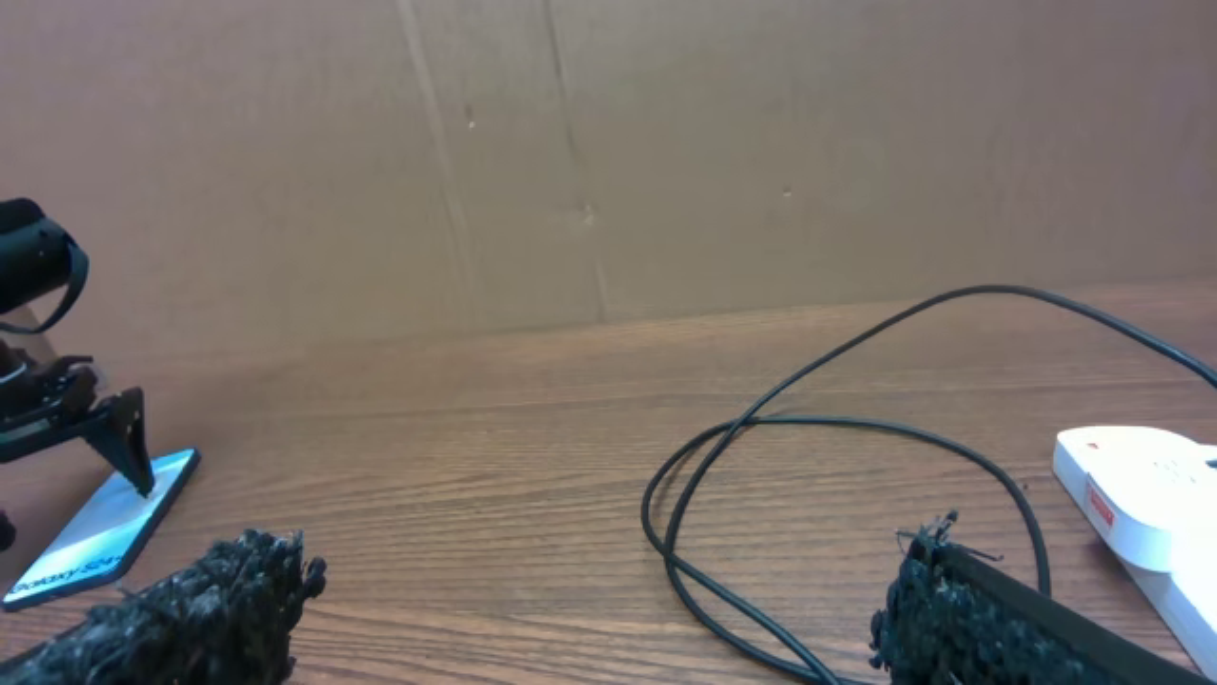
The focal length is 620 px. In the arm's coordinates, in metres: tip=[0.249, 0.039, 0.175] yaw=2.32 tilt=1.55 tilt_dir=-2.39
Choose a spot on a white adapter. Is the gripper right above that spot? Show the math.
White adapter: at (1138, 478)
Where the gripper would land: below the picture
Error right in the picture ≈ 0.219 m
Error up in the picture ≈ 0.153 m
Picture right, in the arm's axes = (cos(yaw), sin(yaw)) = (cos(2.32), sin(2.32)) = (-0.681, 0.732)
Picture up, in the arm's axes = (-sin(yaw), cos(yaw)) = (-0.732, -0.681)
Move = error right × picture right + error up × picture up = 0.219 × (-0.681, 0.732) + 0.153 × (-0.732, -0.681) = (-0.261, 0.056) m
Target = tip + move = (0.249, 0.039) + (-0.261, 0.056) = (-0.012, 0.095) m
Distance to move = √((-0.261)² + 0.056²) = 0.267 m
Lined up (within 0.02 m)? 0.267 ≥ 0.02, so no
